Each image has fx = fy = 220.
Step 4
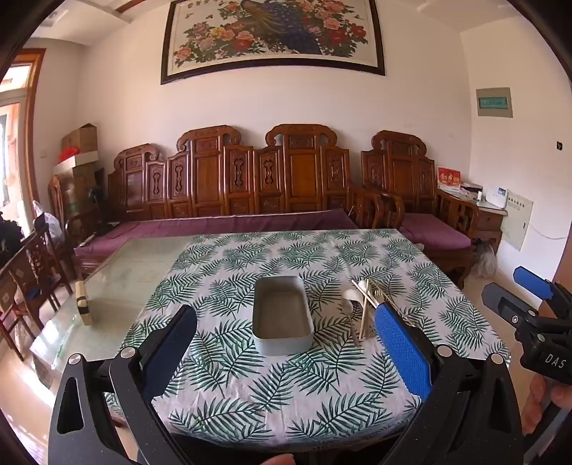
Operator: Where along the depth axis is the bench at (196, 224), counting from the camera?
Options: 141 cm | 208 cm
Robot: 141 cm
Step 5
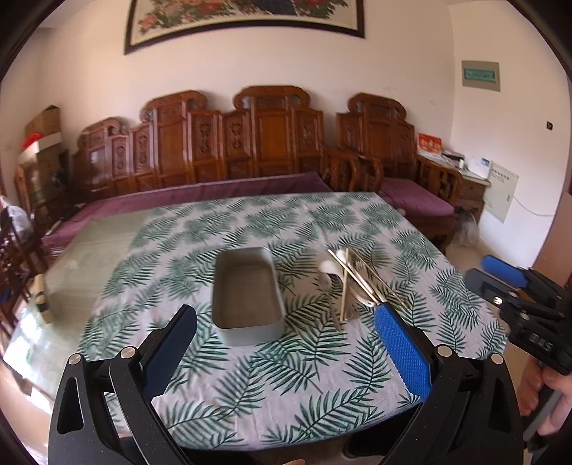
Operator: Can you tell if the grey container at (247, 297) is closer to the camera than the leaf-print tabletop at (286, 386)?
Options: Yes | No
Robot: No
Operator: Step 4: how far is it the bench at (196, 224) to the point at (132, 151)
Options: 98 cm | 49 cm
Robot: 98 cm
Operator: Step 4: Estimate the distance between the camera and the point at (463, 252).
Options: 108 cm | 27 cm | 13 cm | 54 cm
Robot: 108 cm
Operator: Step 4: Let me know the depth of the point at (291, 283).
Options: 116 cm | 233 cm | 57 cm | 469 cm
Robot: 57 cm
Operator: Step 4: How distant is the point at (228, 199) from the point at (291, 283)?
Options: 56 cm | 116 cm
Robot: 116 cm
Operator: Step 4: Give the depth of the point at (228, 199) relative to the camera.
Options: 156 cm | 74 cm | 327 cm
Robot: 156 cm
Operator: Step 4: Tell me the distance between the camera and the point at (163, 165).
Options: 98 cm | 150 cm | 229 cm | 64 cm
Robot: 150 cm
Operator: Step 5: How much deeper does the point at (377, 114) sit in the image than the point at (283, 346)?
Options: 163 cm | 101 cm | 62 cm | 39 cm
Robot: 101 cm
